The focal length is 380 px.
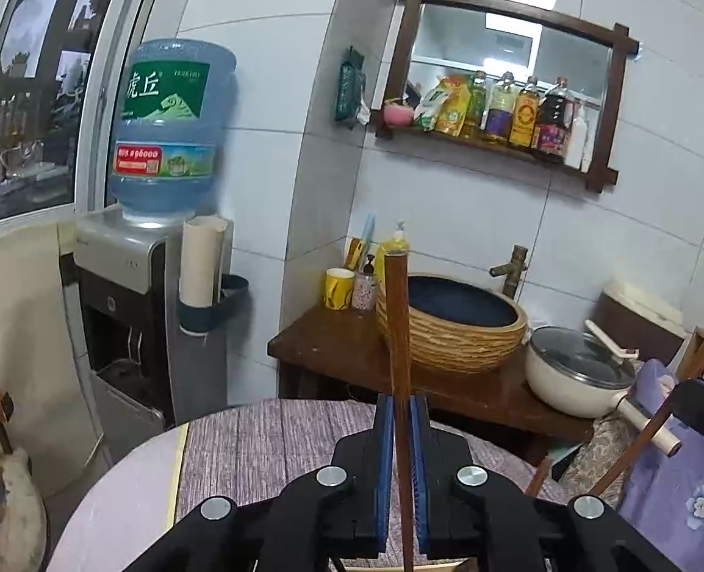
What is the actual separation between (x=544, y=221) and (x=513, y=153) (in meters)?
0.240

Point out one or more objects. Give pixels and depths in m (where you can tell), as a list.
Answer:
- water jug [168, 128]
- dispenser [124, 319]: 0.729 m
- basin [452, 322]

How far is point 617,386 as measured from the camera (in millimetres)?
629

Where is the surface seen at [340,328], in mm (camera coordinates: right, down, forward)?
(-31, 112, 996)

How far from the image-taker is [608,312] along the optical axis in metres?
0.838

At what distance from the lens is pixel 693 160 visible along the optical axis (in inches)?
30.45

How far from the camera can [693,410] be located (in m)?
0.094

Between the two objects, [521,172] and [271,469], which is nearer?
[271,469]

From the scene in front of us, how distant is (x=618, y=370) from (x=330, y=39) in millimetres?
1010

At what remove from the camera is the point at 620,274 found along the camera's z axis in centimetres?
96.5

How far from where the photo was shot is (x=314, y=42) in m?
0.716

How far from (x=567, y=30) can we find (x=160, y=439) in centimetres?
142.6

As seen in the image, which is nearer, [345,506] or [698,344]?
[345,506]

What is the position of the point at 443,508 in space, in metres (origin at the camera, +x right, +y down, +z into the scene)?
(0.018, 0.045, 0.065)

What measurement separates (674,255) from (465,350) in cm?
84.2

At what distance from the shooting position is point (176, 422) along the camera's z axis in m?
0.818

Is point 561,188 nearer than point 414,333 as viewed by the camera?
No

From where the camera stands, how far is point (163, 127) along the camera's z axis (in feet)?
2.112
